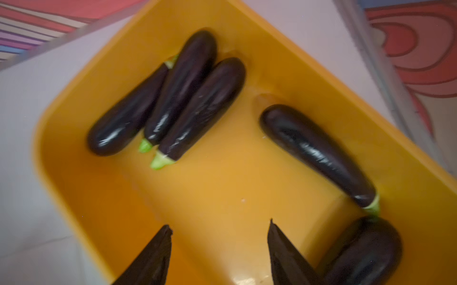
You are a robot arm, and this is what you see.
<question>In the wrist camera image, which vertical direction is the dark purple eggplant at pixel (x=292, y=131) from the yellow tray at pixel (x=235, y=183)? Reply with down or up.</question>
<answer>Up</answer>
<question>I'm curious, is the dark purple eggplant narrower than 7 centimetres? True or false?</question>
<answer>True</answer>
